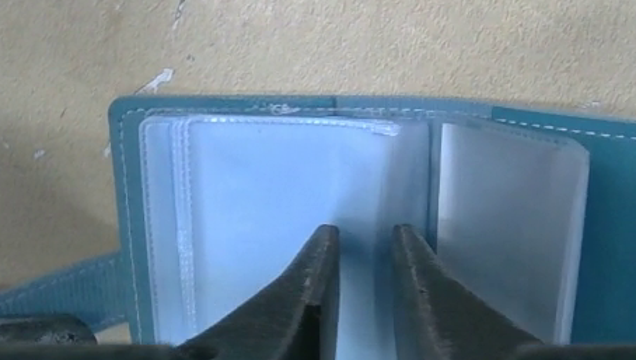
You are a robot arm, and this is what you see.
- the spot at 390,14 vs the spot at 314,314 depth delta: 4.8 cm
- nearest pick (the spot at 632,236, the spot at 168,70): the spot at 632,236
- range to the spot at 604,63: 13.9 cm
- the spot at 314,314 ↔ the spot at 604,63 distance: 9.4 cm
